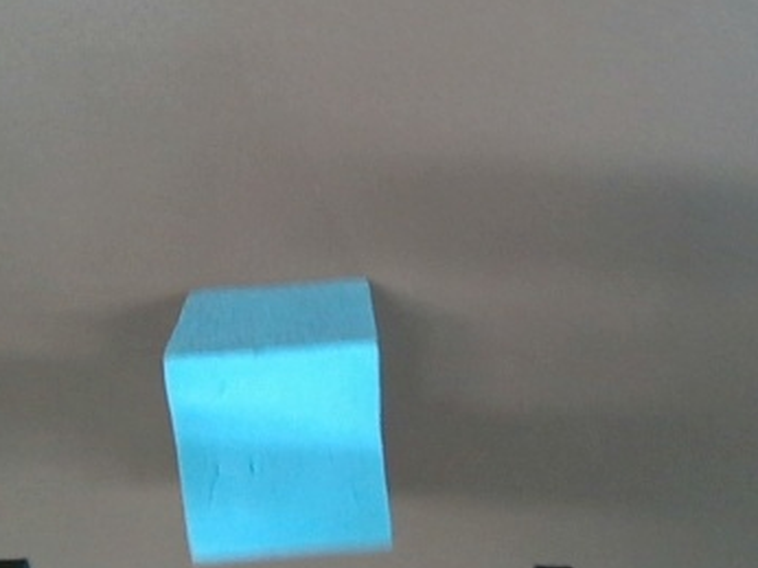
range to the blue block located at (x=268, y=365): 22 centimeters
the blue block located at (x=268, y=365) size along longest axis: 8 centimeters
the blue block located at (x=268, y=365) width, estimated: 6 centimeters
